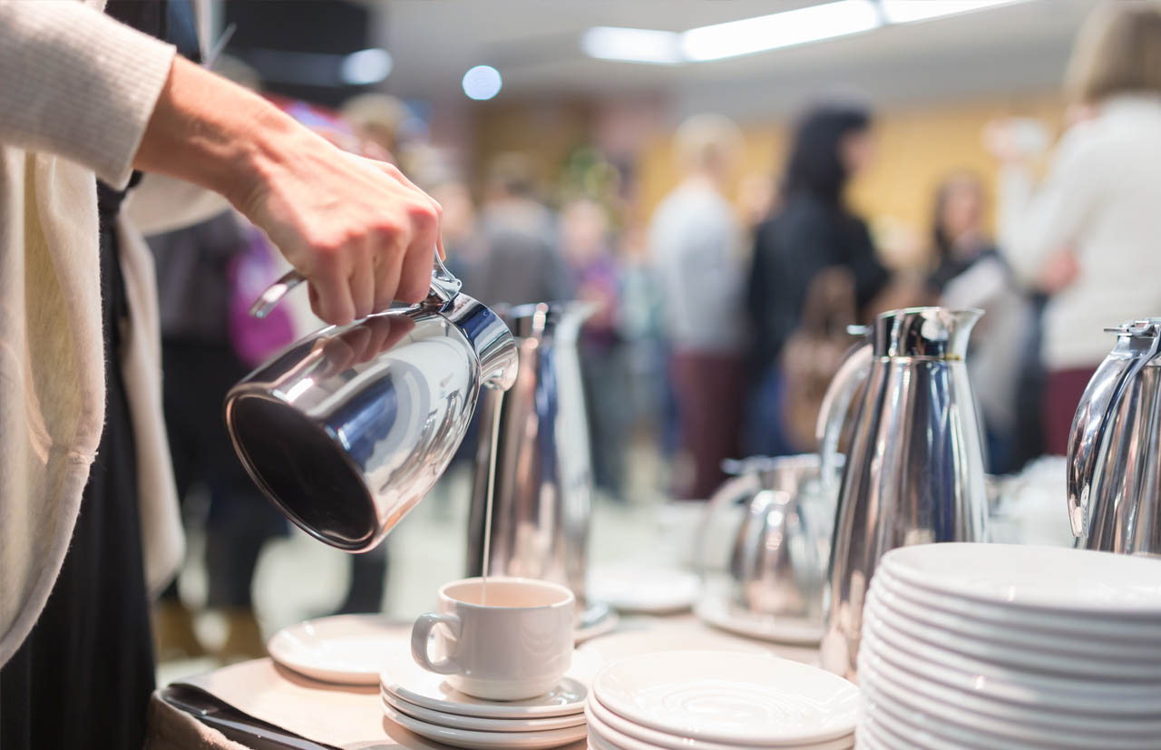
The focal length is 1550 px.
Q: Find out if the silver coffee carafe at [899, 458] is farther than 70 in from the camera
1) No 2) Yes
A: 1)
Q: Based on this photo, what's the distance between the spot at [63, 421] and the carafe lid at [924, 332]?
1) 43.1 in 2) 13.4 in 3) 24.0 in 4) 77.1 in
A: 3)
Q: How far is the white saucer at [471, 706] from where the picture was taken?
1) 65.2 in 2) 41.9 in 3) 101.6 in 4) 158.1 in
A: 2)
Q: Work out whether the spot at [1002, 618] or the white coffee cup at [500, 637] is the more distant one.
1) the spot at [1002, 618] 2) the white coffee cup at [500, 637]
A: 2)
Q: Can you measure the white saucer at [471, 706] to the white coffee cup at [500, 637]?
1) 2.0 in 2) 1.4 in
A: 1)
